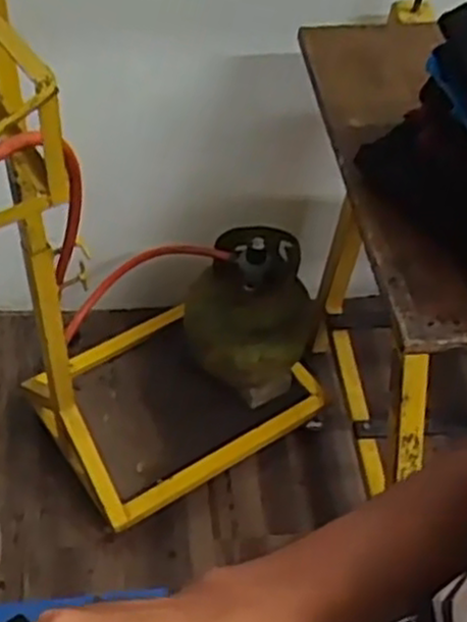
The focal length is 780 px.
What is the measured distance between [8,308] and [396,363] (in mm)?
973

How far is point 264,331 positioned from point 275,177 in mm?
398

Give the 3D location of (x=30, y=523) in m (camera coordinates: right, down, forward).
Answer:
(-0.420, 0.440, 1.554)

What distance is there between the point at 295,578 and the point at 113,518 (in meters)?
1.17

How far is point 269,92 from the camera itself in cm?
154.4

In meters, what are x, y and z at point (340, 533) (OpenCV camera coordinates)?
(0.054, 0.114, 0.397)

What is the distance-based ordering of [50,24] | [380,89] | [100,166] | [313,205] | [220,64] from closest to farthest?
[380,89] < [50,24] < [220,64] < [100,166] < [313,205]

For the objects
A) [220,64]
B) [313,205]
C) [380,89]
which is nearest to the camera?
[380,89]

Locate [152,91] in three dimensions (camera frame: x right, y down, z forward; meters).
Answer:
(-0.149, -0.395, 1.438)

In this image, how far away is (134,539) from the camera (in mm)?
1577

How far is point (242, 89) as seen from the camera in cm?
151.8

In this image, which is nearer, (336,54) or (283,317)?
(336,54)

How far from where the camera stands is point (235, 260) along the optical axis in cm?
151.1

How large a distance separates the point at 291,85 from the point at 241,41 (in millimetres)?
181

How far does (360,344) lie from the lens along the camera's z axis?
174.0cm

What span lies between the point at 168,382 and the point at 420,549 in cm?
133.9

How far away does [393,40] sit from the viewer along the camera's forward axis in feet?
4.01

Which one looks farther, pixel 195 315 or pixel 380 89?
pixel 195 315

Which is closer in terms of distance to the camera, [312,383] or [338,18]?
[338,18]

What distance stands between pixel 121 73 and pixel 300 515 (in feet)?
3.12

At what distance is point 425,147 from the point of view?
3.078 feet

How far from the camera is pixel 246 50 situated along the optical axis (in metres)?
1.42

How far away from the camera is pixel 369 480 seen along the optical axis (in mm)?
1619
